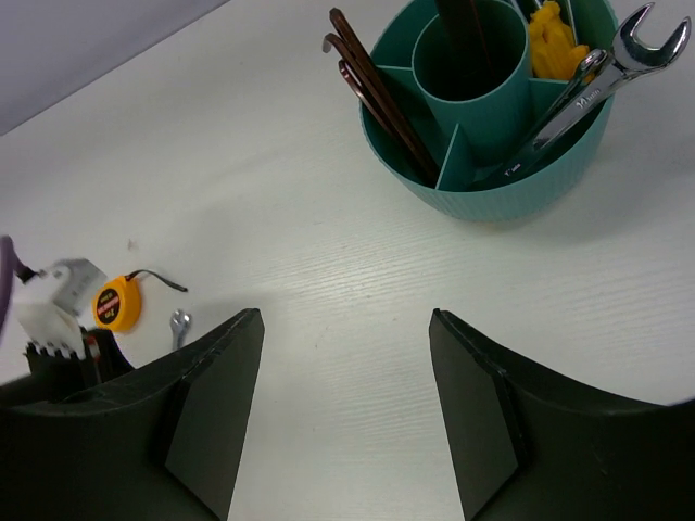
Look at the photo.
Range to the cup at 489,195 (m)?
roughly 0.240 m

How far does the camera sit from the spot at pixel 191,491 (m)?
roughly 0.086 m

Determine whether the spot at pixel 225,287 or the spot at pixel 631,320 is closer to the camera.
the spot at pixel 631,320

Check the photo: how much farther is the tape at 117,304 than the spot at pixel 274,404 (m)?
roughly 0.081 m

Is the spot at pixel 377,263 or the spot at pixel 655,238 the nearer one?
the spot at pixel 655,238

